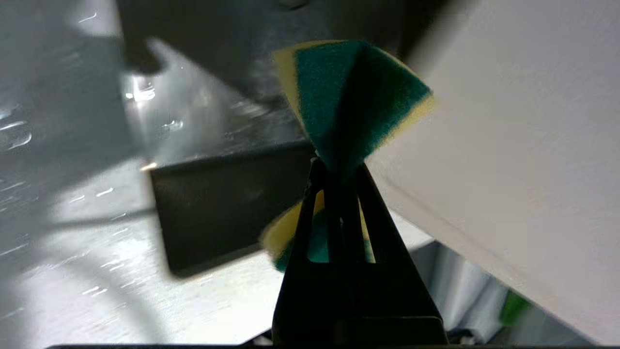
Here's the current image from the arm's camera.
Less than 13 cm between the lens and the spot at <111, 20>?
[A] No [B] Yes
[A]
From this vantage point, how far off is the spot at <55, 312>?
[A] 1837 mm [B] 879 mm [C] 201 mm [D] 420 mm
[C]
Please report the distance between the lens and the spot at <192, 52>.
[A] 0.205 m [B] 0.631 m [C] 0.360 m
[A]
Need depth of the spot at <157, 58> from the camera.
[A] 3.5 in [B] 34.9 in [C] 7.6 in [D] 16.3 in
[C]
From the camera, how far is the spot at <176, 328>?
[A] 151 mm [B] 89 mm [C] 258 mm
[C]
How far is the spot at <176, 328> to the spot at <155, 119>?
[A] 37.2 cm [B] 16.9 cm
[B]
